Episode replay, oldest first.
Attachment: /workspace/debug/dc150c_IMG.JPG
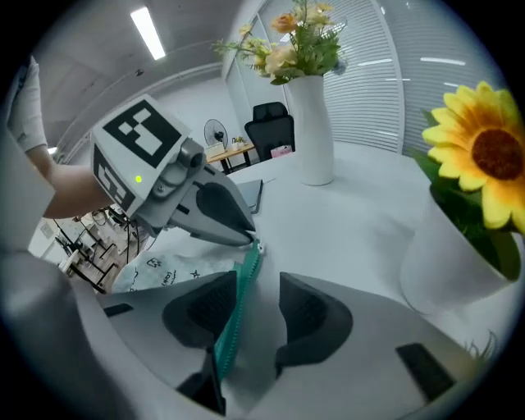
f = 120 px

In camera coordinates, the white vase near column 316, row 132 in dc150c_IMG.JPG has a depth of 21.2 cm.
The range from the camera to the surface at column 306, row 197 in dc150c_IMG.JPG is 25.4 cm.
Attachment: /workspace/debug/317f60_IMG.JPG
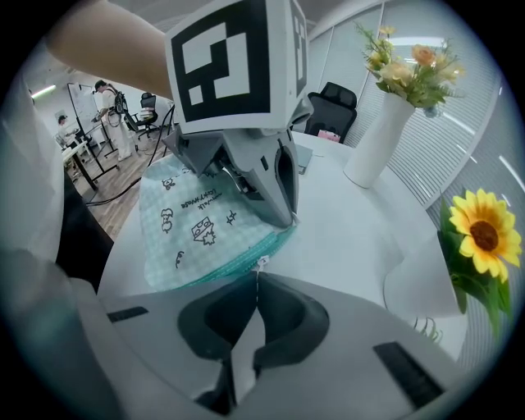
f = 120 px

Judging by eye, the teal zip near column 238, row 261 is 10.8 cm from the camera.
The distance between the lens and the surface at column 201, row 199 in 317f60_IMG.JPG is 12.8 cm.
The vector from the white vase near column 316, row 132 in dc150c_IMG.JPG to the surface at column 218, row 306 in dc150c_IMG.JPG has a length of 30.3 cm.
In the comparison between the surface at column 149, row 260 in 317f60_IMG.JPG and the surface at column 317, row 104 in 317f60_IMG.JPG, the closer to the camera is the surface at column 149, row 260 in 317f60_IMG.JPG.
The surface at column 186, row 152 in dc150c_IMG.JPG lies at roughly 10.0 cm from the camera.
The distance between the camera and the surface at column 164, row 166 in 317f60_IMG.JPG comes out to 12.4 cm.
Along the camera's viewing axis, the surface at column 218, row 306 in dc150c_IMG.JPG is 7.2 cm out.
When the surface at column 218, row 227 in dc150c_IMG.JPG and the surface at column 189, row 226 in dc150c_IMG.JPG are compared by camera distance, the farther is the surface at column 218, row 227 in dc150c_IMG.JPG.
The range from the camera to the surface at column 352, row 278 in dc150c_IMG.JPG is 10.7 cm.
